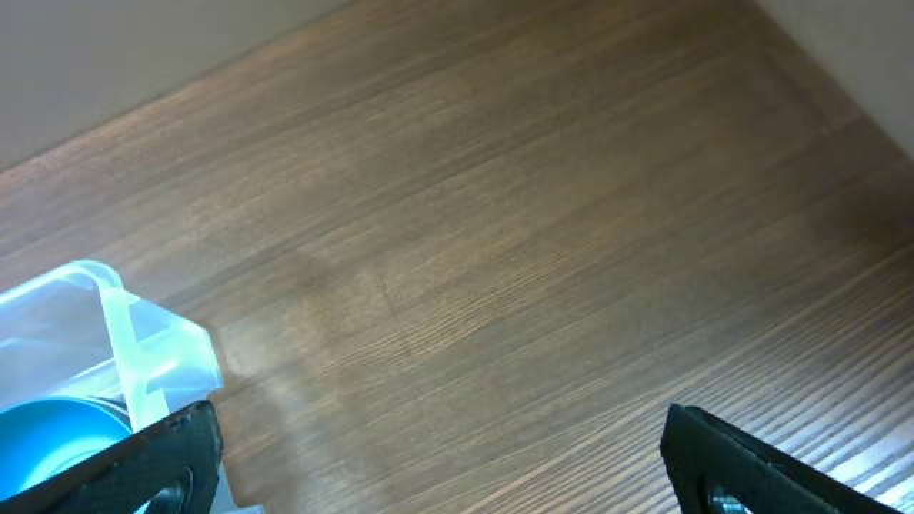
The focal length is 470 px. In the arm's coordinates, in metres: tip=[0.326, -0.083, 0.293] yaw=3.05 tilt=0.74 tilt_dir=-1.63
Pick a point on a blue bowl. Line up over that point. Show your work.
Blue bowl: at (59, 430)
Where the gripper would land: (466, 408)
Gap right in the picture ≈ -0.310 m
Gap up in the picture ≈ -0.017 m
Picture right, in the arm's axes = (cos(yaw), sin(yaw)) = (cos(3.05), sin(3.05)) = (-0.996, 0.091)
Picture up, in the arm's axes = (-sin(yaw), cos(yaw)) = (-0.091, -0.996)
Move = gap right × picture right + gap up × picture up = -0.310 × (-0.996, 0.091) + (-0.017) × (-0.091, -0.996) = (0.310, -0.011) m
Goal = tip + move = (0.326, -0.083) + (0.310, -0.011) = (0.636, -0.094) m
Distance to move = √(0.310² + (-0.011)²) = 0.310 m
Lined up before moving (within 0.02 m)? 0.310 ≥ 0.02, so no
